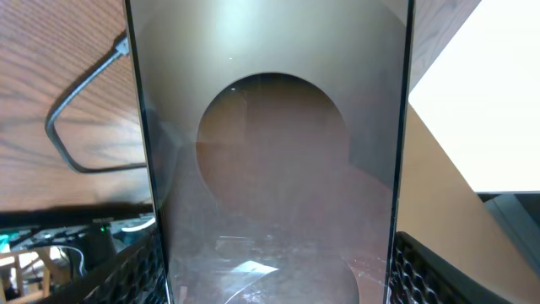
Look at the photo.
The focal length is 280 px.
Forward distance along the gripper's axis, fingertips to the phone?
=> 1.2 cm forward.
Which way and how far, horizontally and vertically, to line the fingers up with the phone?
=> 0.1 cm right and 5.6 cm up, then it's aligned.
